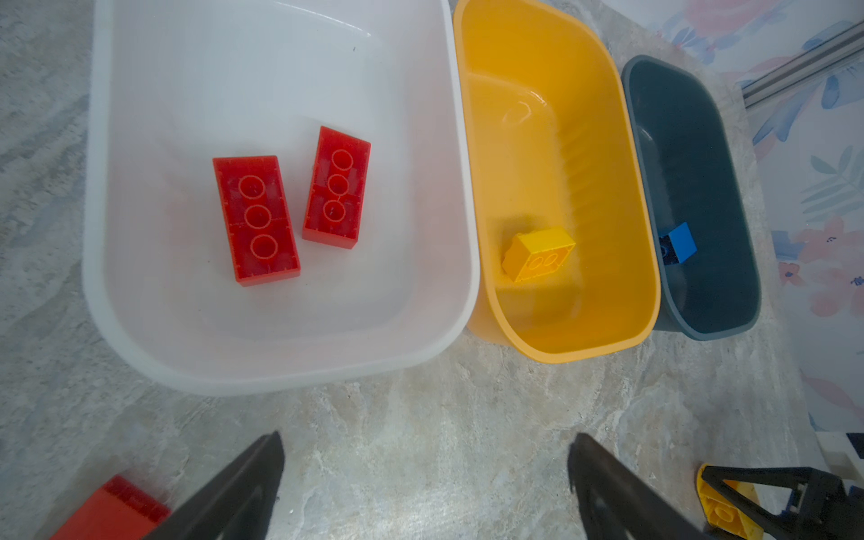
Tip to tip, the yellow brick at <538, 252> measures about 6 cm.
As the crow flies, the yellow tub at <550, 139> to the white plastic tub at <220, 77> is 28 cm.
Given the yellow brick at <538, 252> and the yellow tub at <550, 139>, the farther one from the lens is the yellow tub.
